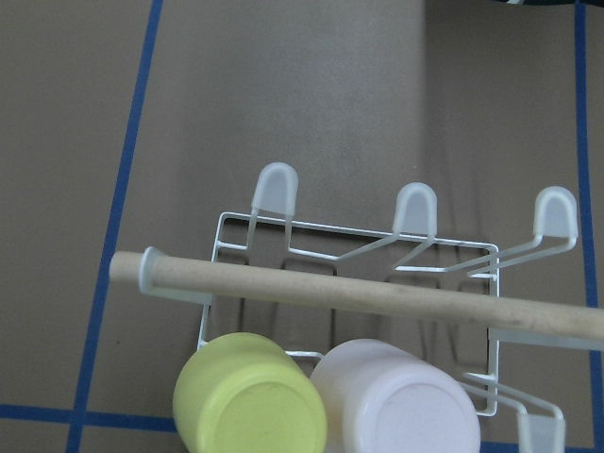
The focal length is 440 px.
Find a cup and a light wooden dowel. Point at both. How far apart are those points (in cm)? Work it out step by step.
Cup: pixel (243, 398), depth ≈ 18.5 cm
Light wooden dowel: pixel (300, 288), depth ≈ 18.2 cm
Offset across the image ≈ 5.3 cm
Depth offset = 18.5 - 18.2 = 0.3 cm
Total distance = sqrt(offset across the image^2 + depth offset^2) = sqrt(5.3^2 + 0.3^2) = 5.3 cm
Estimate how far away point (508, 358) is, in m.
0.347
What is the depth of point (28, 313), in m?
0.343
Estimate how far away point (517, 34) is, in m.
0.414
